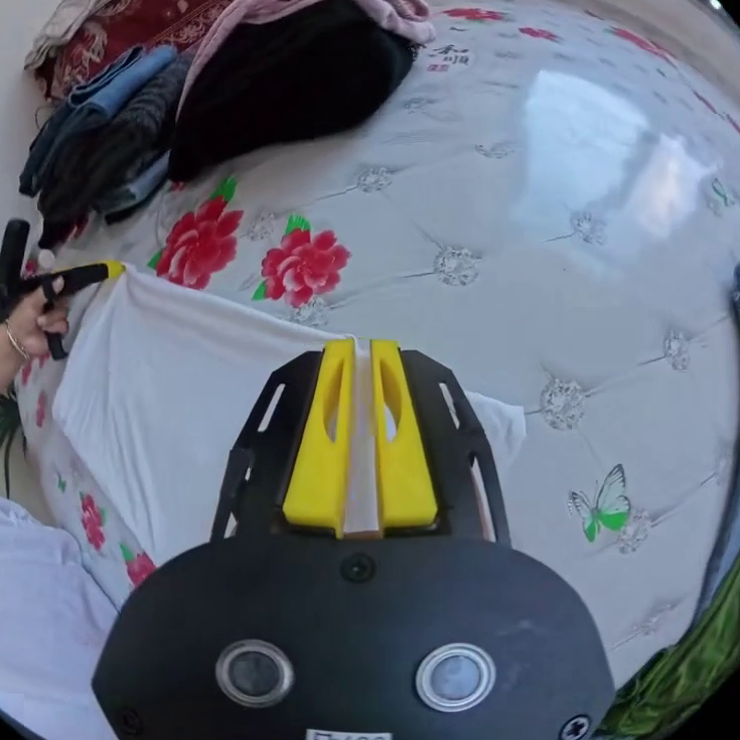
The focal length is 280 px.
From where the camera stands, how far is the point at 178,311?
26.0 cm

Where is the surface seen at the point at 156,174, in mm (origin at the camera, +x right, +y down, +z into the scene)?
(-363, -332, 322)

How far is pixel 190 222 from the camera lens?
0.977 ft

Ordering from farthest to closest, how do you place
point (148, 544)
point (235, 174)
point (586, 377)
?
point (235, 174) → point (148, 544) → point (586, 377)

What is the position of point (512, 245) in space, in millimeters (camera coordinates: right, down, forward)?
(116, -97, 197)

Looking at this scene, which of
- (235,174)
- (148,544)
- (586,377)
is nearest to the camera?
(586,377)

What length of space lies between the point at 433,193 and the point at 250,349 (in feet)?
0.711

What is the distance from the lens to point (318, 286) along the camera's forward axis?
0.751 ft

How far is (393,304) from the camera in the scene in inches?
8.30

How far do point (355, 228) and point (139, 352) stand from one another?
28.9 cm

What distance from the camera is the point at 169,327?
26.4cm

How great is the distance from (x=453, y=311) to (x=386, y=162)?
0.178m

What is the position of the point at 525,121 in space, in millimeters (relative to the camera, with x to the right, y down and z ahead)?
(184, -273, 214)

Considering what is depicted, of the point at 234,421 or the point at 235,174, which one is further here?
the point at 235,174

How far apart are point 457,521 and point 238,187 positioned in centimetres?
39.6

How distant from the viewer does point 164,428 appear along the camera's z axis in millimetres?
240

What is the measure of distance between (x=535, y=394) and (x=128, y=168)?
0.669m

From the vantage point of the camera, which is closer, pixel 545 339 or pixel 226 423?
pixel 545 339

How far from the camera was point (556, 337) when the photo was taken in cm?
17.8

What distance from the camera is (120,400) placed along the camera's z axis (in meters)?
0.261

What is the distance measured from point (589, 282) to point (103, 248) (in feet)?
2.462

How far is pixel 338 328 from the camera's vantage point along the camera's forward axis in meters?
0.217

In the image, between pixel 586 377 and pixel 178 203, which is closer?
pixel 586 377
